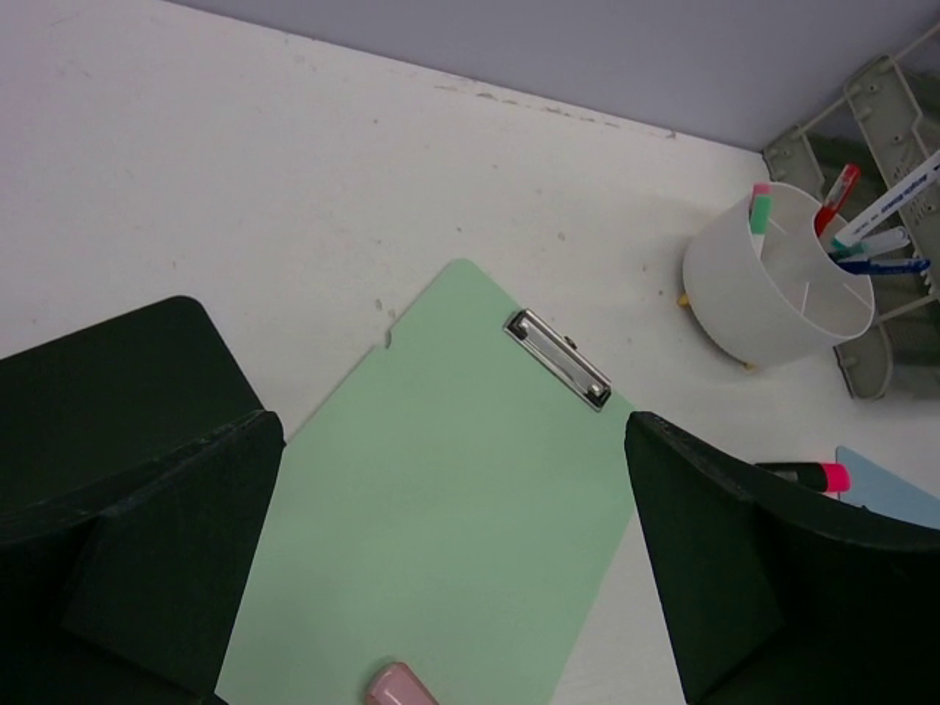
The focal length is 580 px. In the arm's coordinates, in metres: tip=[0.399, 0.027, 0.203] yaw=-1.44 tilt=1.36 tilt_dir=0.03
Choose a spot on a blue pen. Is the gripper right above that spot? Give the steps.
Blue pen: pixel (886, 265)
Spot straight below the gripper: (310, 538)
Error right in the image ≈ 0.379 m
Error up in the image ≈ 0.201 m
Image right, in the arm's axes = (cos(yaw), sin(yaw)) = (cos(-1.44), sin(-1.44)) = (0.130, -0.991)
Image up, in the arm's axes = (-sin(yaw), cos(yaw)) = (0.991, 0.130)
Move = error right × image right + error up × image up = 0.379 × (0.130, -0.991) + 0.201 × (0.991, 0.130) = (0.248, -0.349) m
New position = tip + move = (0.399, 0.027) + (0.248, -0.349) = (0.647, -0.322) m
Distance to move = √(0.248² + (-0.349)²) = 0.428 m
Lined up (within 0.02 m)? 0.428 ≥ 0.02, so no
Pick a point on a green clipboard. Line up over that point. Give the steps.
Green clipboard: pixel (451, 505)
Spot straight below the gripper: (310, 538)
Error right in the image ≈ 0.085 m
Error up in the image ≈ 0.025 m
Image right, in the arm's axes = (cos(yaw), sin(yaw)) = (cos(-1.44), sin(-1.44)) = (0.130, -0.991)
Image up, in the arm's axes = (-sin(yaw), cos(yaw)) = (0.991, 0.130)
Move = error right × image right + error up × image up = 0.085 × (0.130, -0.991) + 0.025 × (0.991, 0.130) = (0.036, -0.081) m
New position = tip + move = (0.399, 0.027) + (0.036, -0.081) = (0.435, -0.054) m
Distance to move = √(0.036² + (-0.081)²) = 0.089 m
Lined up already (within 0.02 m)? 0.089 ≥ 0.02, so no
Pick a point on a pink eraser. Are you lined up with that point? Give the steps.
Pink eraser: pixel (392, 682)
Spot straight below the gripper: (310, 538)
Error right in the image ≈ 0.048 m
Error up in the image ≈ -0.071 m
Image right, in the arm's axes = (cos(yaw), sin(yaw)) = (cos(-1.44), sin(-1.44)) = (0.130, -0.991)
Image up, in the arm's axes = (-sin(yaw), cos(yaw)) = (0.991, 0.130)
Move = error right × image right + error up × image up = 0.048 × (0.130, -0.991) + (-0.071) × (0.991, 0.130) = (-0.064, -0.057) m
New position = tip + move = (0.399, 0.027) + (-0.064, -0.057) = (0.335, -0.030) m
Distance to move = √((-0.064)² + (-0.057)²) = 0.086 m
Lined up (within 0.02 m)? 0.086 ≥ 0.02, so no
